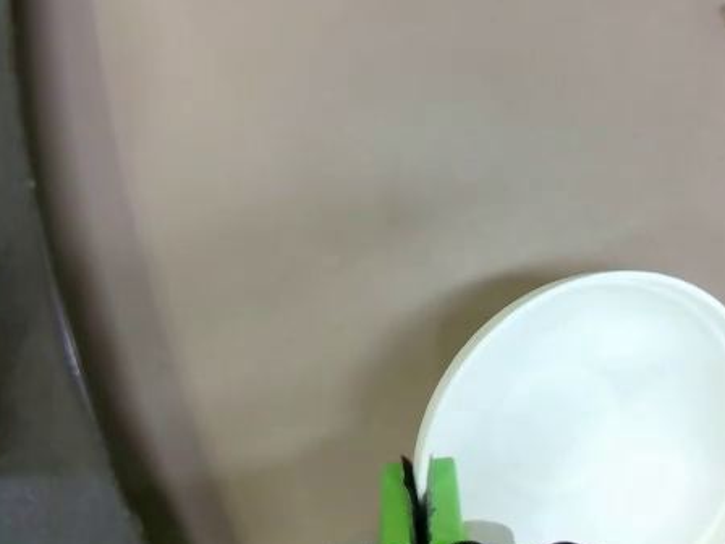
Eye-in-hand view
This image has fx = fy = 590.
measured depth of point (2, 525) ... 174 mm
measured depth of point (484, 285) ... 188 mm
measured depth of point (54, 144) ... 167 mm
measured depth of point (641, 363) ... 168 mm
